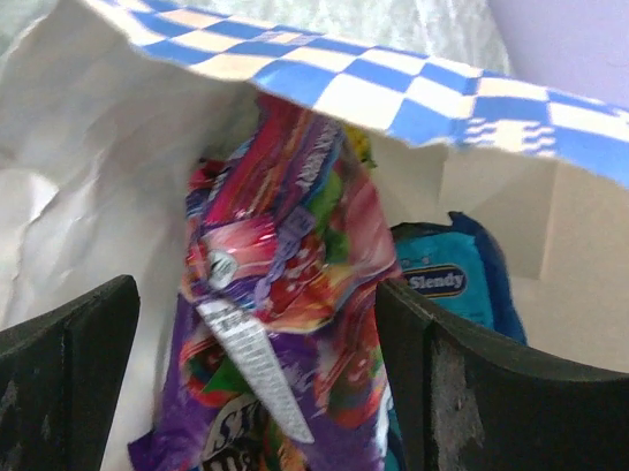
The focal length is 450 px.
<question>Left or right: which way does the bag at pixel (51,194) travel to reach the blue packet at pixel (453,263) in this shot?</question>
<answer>right</answer>
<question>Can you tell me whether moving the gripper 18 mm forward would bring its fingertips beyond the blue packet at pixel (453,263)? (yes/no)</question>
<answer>no</answer>
